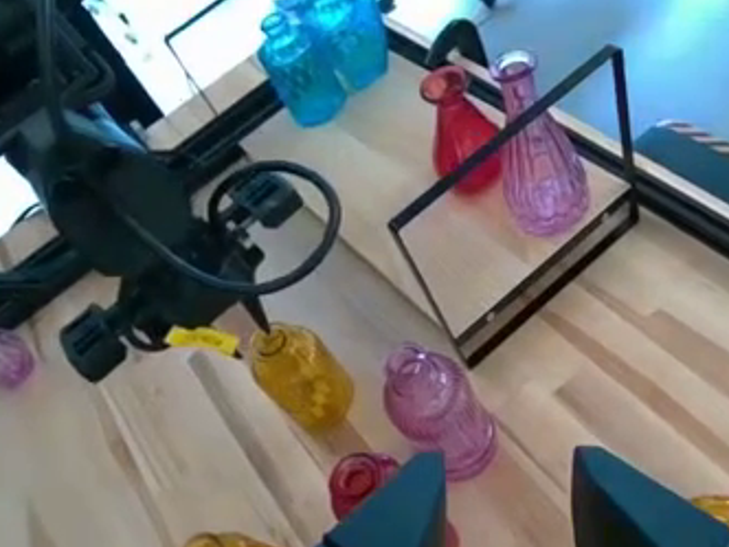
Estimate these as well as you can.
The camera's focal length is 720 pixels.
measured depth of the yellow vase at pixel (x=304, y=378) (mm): 555
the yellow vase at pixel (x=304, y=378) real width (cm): 6
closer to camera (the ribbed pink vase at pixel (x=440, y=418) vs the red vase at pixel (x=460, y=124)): ribbed pink vase
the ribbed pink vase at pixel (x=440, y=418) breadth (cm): 6
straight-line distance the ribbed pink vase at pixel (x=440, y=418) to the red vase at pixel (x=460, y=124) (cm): 26
